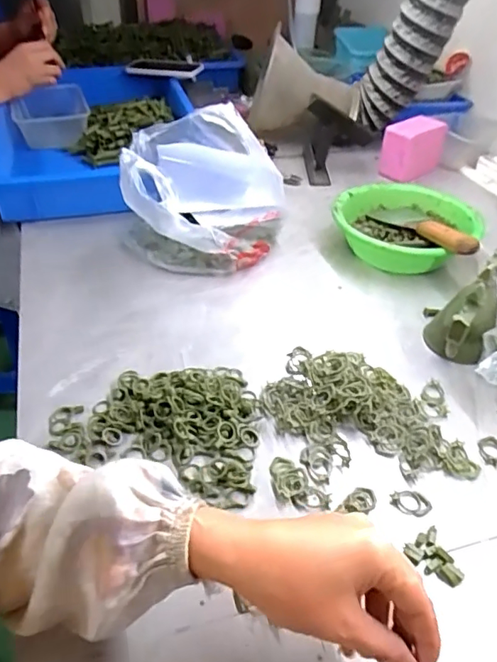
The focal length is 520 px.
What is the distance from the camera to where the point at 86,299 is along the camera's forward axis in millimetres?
680

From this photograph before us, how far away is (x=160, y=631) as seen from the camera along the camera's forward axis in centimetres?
37.2

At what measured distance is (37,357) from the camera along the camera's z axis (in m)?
0.585

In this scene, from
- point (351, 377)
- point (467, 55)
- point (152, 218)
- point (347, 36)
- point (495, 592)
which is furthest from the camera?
point (347, 36)

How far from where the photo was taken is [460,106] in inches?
43.79

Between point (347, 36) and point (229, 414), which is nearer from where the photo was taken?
point (229, 414)

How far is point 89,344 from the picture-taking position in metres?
0.607

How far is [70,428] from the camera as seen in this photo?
50.5cm

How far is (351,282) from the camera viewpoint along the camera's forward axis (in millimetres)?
726

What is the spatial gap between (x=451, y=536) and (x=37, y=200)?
0.716 m

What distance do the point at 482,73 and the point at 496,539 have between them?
0.995 metres

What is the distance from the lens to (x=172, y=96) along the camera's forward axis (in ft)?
3.653

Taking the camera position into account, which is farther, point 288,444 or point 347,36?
point 347,36

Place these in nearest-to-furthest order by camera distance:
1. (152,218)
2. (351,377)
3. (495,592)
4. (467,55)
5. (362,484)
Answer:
1. (495,592)
2. (362,484)
3. (351,377)
4. (152,218)
5. (467,55)

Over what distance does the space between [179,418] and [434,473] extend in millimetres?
244

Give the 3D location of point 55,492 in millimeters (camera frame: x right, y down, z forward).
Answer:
(-117, 98, 313)

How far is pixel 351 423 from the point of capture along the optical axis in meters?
0.523

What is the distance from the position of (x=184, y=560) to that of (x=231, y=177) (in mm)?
575

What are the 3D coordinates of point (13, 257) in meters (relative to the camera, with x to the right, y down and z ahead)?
(-0.462, -0.143, 1.013)

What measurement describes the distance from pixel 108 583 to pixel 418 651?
0.617ft

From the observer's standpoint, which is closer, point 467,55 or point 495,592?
point 495,592

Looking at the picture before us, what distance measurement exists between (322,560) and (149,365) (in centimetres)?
34.6

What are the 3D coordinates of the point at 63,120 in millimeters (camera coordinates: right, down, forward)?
(-360, -410, 1009)
